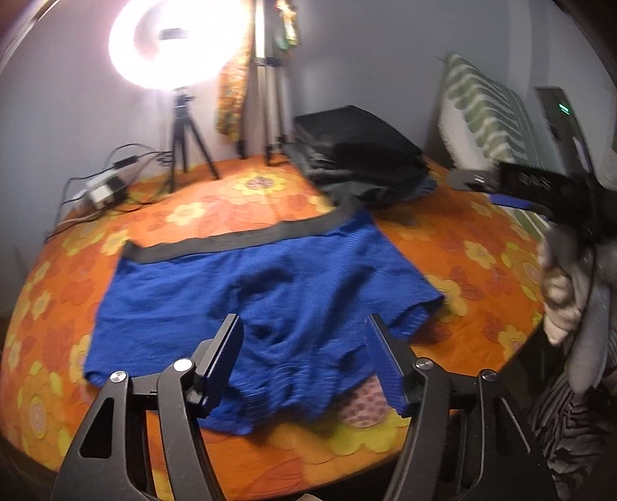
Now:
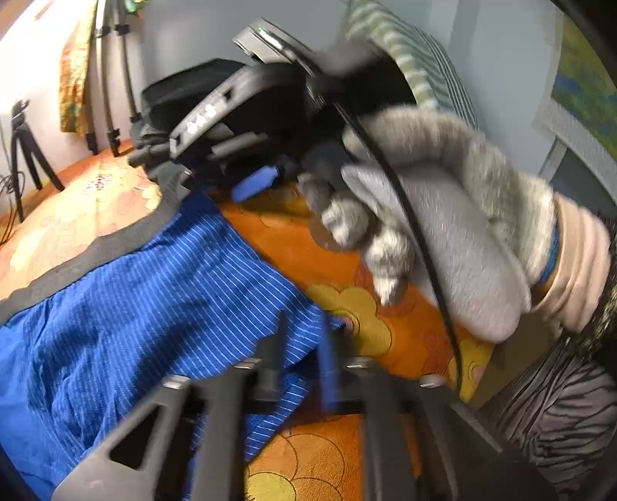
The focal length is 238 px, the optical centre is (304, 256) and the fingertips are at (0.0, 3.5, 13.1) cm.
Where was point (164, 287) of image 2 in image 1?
[348, 258]
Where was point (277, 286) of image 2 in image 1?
[412, 269]
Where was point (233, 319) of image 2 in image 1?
[391, 278]
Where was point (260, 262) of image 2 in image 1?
[401, 256]
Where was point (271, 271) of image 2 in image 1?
[407, 262]
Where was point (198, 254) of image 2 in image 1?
[367, 244]
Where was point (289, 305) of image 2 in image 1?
[419, 278]
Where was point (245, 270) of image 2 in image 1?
[395, 257]
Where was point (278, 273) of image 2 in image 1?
[411, 264]
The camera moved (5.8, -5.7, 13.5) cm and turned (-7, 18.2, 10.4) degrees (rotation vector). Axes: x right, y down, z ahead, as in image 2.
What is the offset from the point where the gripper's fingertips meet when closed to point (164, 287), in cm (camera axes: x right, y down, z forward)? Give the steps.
In image 1: (348, 258)
Lens distortion: too large to triangulate
Estimated depth: about 14.3 cm
Right of the camera: about -9.7 cm
Down from the camera: about 2.2 cm
From the fingertips = (right, down, depth) - fingertips = (-9.7, 2.2, 14.3) - (0.0, 3.5, 13.1) = (-9.7, -1.3, 1.2) cm
Is that point where the fingertips would close? no
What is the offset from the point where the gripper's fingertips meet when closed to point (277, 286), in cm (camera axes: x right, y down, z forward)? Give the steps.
In image 1: (412, 269)
Lens distortion: small
With the camera's turn undone = (412, 269) rotated by (7, -18.2, -10.4) degrees = (328, 228)
Disparity in y = 228 - 286 = -58 px
Pixels from centre = 228 - 256 = -28 px
Depth = (focal length * move down - pixels from centre * move ahead) / disparity = (238 * (-5.7) - (-28) * 13.5) / (-58) = (-1356.6 - (-378)) / (-58) = -978.6 / (-58) = 16.9 cm
Right of the camera = (x - centre x) * depth / focal length = (277 - 304) * 16.9 / 238 = -1.9 cm
Down from the camera = (y - centre y) * depth / focal length = (286 - 256) * 16.9 / 238 = 2.1 cm
From the fingertips = (right, down, depth) - fingertips = (-1.9, 2.1, 16.9) - (0.0, 3.5, 13.1) = (-1.9, -1.4, 3.8) cm
Is that point where the fingertips would close? no
